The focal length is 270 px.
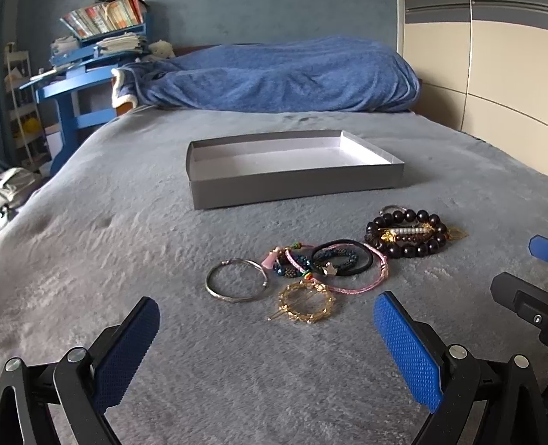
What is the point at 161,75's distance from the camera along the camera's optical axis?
0.969m

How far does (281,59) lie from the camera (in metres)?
1.097

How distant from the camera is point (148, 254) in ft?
0.737

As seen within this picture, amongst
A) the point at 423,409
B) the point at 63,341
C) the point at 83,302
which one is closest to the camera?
the point at 423,409

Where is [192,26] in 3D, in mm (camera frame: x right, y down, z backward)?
(-544, -1342, -1391)

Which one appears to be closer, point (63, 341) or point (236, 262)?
point (63, 341)

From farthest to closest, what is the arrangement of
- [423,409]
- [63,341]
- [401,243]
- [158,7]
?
[158,7]
[401,243]
[63,341]
[423,409]

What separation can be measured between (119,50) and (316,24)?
1347 millimetres

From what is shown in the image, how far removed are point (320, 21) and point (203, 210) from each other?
1.940 metres

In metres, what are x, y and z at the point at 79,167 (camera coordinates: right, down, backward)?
(-0.385, -0.111, -0.414)

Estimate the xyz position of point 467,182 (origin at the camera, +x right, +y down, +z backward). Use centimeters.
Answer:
(36.0, -7.5, -39.4)

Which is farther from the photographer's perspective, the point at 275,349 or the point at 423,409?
the point at 275,349

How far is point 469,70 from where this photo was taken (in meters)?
1.076

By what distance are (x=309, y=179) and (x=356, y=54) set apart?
1.080m

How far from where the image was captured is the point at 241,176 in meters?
0.281

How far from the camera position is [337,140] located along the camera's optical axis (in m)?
0.490

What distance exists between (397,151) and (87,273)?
1.921ft

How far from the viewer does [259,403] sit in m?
0.116

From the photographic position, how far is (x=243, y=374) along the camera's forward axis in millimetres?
133

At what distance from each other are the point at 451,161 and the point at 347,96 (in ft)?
2.112

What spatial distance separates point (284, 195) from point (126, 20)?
1770mm

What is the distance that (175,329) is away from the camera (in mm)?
157

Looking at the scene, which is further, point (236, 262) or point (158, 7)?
point (158, 7)
